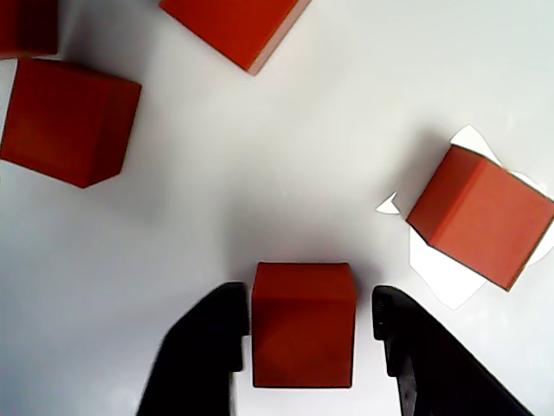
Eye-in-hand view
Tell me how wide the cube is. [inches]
Around 0.8 inches.
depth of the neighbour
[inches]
Around 3.5 inches.
